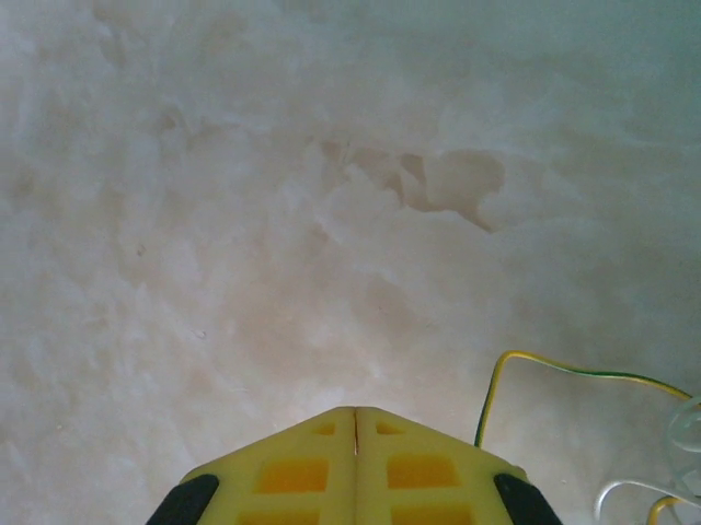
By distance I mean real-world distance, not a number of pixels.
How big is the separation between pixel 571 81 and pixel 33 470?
31.6cm

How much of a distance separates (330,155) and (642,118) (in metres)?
0.111

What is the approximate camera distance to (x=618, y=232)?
0.451 feet

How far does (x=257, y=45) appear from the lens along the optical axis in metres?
0.200

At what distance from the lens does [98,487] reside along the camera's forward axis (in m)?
0.213

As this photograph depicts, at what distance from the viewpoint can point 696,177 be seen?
131mm

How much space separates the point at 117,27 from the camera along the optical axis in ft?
0.786

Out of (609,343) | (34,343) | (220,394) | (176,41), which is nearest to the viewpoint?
(609,343)

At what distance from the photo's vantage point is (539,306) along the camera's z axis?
0.474ft

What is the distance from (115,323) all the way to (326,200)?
130 mm

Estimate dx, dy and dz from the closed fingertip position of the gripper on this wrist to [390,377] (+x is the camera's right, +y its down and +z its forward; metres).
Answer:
(0.014, 0.006, 0.068)

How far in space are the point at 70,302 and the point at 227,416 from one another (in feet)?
0.388

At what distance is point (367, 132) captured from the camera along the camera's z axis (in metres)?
0.175

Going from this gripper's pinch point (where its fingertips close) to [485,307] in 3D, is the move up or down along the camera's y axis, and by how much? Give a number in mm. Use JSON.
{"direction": "up", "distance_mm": 21}

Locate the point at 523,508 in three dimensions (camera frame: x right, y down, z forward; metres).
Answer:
(0.023, 0.032, 0.056)

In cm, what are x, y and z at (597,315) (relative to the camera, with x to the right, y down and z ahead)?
(7.9, 1.6, 13.8)

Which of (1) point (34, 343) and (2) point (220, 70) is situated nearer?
(2) point (220, 70)

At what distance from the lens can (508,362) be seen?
0.146 meters

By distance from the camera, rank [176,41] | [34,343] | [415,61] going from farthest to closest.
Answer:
[34,343] > [176,41] > [415,61]

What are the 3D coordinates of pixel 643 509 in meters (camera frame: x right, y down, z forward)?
(0.088, 0.073, 0.128)

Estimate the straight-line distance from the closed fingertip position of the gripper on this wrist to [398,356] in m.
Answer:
0.070

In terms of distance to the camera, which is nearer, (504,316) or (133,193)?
(504,316)

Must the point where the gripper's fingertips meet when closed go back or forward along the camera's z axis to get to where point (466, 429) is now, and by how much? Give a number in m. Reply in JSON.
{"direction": "forward", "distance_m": 0.057}

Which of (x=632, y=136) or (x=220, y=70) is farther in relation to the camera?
(x=220, y=70)

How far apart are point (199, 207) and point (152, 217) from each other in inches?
1.19

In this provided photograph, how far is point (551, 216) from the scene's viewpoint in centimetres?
14.6

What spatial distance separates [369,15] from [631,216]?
12.8 cm
